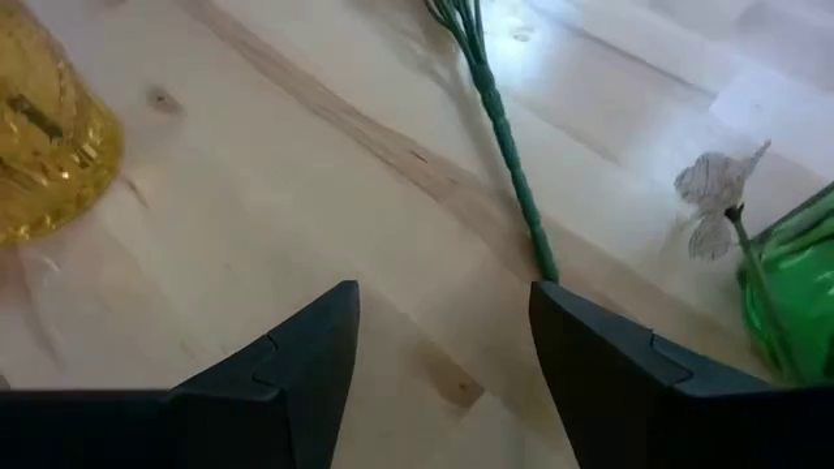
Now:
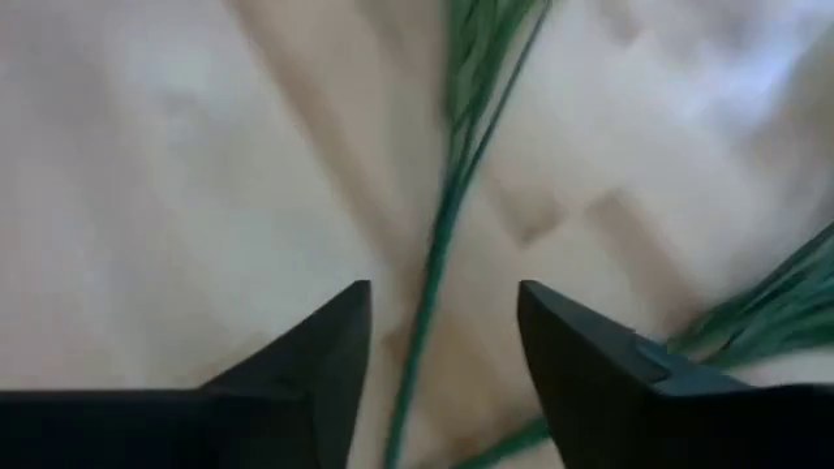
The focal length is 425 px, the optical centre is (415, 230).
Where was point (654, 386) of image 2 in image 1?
on the gripper
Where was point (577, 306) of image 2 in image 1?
on the gripper
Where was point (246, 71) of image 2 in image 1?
out of view
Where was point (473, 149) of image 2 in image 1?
out of view
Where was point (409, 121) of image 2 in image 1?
out of view
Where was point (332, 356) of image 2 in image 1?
on the gripper
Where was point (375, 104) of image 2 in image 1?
out of view
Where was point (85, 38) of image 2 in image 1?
out of view
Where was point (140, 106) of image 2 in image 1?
out of view
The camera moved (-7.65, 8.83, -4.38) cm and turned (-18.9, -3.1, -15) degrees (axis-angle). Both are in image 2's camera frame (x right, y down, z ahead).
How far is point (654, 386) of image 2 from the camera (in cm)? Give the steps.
Match in image 1: it moves with the camera, so can't triangulate
Estimated depth ~ 5.9 cm
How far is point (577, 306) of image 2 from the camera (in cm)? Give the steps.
Match in image 1: it moves with the camera, so can't triangulate
Estimated depth ~ 8.9 cm
